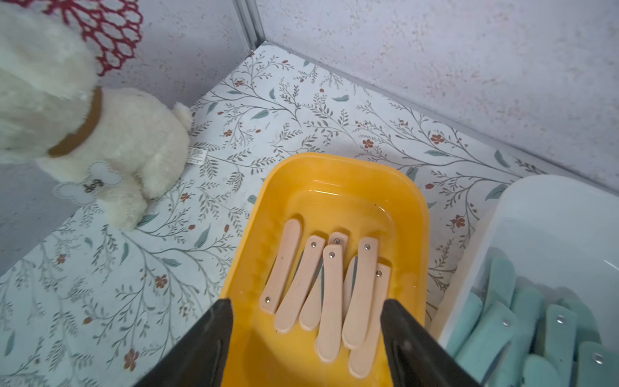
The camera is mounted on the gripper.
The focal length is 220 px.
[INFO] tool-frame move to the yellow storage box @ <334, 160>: Right by 29 millimetres, up by 9 millimetres, forward by 161 millimetres
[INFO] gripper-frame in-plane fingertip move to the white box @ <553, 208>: Right by 242 millimetres, down by 23 millimetres
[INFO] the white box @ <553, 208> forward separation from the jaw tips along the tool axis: 123 millimetres
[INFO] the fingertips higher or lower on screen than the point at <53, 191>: Lower
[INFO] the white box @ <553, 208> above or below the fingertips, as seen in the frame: Above
